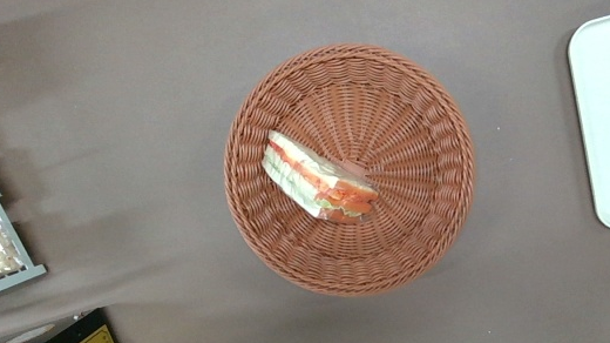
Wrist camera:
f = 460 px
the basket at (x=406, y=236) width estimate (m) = 0.291
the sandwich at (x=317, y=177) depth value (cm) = 47.1
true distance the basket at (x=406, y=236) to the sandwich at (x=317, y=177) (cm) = 16.5
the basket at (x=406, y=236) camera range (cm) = 58.4
